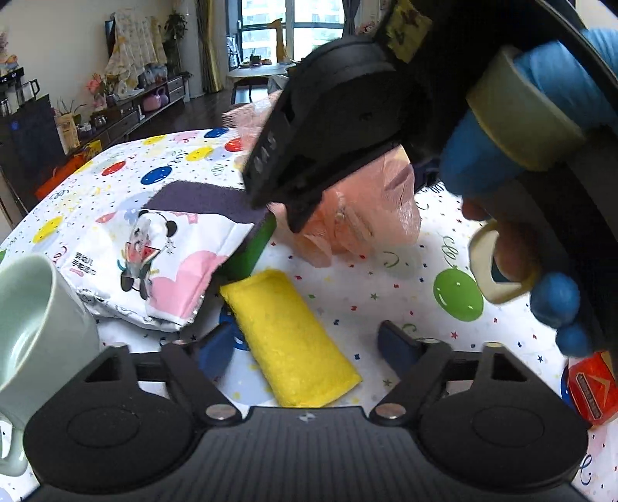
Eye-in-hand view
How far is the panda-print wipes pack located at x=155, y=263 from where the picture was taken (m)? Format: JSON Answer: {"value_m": 0.148}
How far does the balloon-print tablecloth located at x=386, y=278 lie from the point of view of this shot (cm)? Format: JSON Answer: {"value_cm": 19.3}
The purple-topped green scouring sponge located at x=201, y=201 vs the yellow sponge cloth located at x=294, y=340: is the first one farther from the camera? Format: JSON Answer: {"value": true}
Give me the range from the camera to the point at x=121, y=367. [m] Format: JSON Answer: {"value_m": 0.069}
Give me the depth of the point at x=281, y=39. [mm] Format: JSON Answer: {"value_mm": 3409}
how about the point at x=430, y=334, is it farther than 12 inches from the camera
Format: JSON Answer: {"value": false}
